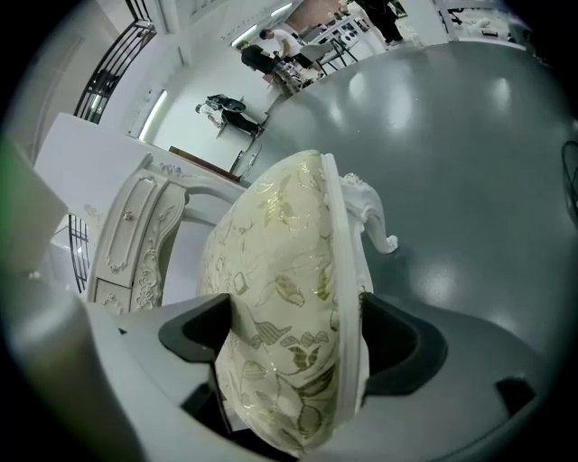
Operator: Please compare the surface at 178,294 and the surface at 314,115 and say which is nearer to the camera. Reply in plain English.
Robot: The surface at 178,294 is closer.
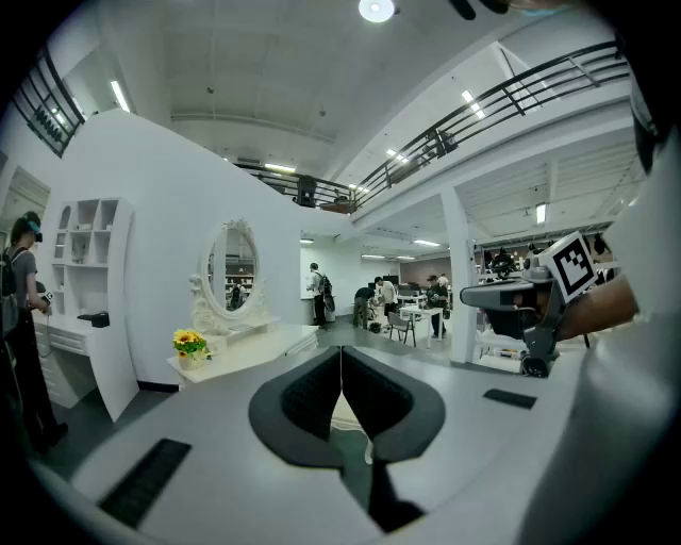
Operator: Please compare the surface at 429,328 and the surface at 326,211 and say which is nearer to the camera. Reply in plain English.
Robot: The surface at 429,328 is closer.
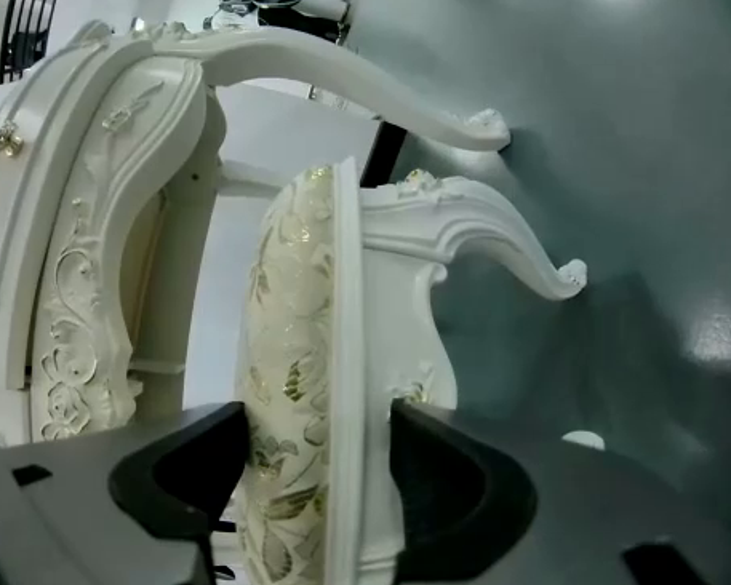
Operator: Please compare the surface at 304,453 and the surface at 194,99 and say which is nearer to the camera. Reply in plain English.
Robot: The surface at 304,453 is closer.
